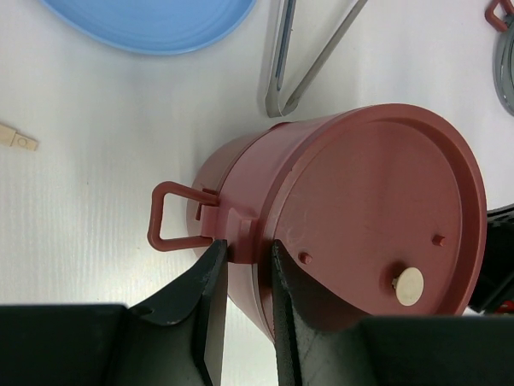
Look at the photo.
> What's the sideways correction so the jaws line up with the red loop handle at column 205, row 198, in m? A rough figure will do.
Left by 0.02 m
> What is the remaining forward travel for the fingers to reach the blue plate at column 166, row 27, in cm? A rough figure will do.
About 20 cm
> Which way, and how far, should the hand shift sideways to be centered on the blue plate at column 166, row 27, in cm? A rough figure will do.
Left by 7 cm
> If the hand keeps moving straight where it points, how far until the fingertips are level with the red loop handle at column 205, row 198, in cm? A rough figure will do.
About 4 cm
